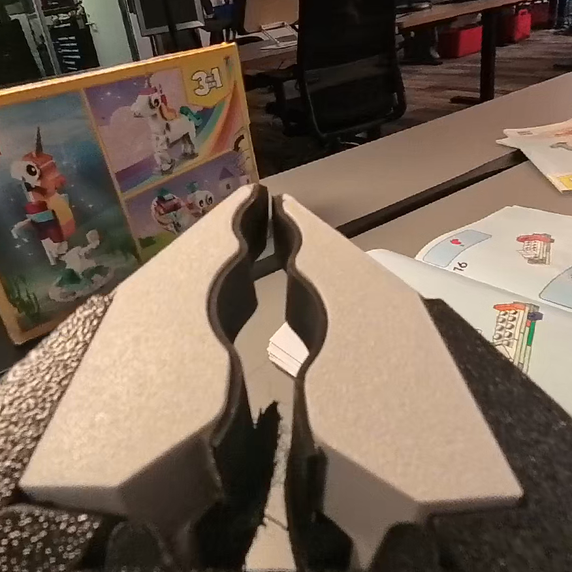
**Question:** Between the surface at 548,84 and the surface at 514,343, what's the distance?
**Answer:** ~63 centimeters

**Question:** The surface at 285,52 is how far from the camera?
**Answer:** Approximately 219 centimeters.

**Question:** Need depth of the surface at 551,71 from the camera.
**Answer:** About 428 centimeters.

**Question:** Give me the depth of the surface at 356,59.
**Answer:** It's 213 centimeters away.

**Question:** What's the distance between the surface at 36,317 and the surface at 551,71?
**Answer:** Approximately 494 centimeters.

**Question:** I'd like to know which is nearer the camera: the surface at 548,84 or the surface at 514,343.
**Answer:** The closer one is the surface at 514,343.

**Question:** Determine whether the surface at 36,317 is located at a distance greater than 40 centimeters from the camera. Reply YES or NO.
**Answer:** NO

